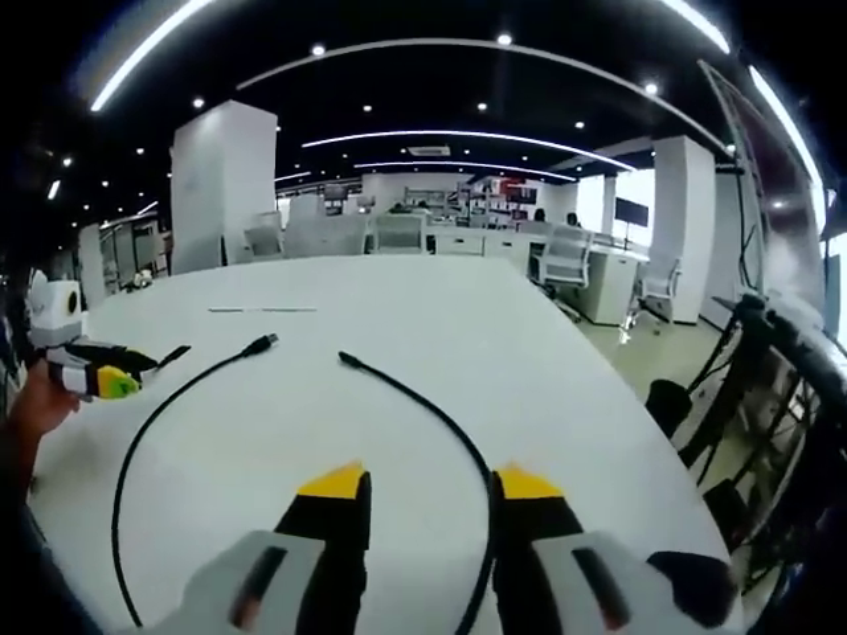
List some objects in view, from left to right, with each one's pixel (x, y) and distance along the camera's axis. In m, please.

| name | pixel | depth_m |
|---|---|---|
| white desk | [224, 462] | 0.162 |
| black cable | [264, 343] | 0.327 |
| white office chair | [264, 240] | 2.278 |
| black computer monitor | [332, 192] | 4.784 |
| white office chair | [344, 234] | 1.086 |
| white office chair | [392, 233] | 2.194 |
| white desk | [449, 240] | 2.248 |
| black computer monitor | [515, 195] | 4.693 |
| white office chair | [564, 261] | 2.217 |
| white desk | [613, 271] | 2.203 |
| black computer monitor | [629, 212] | 3.013 |

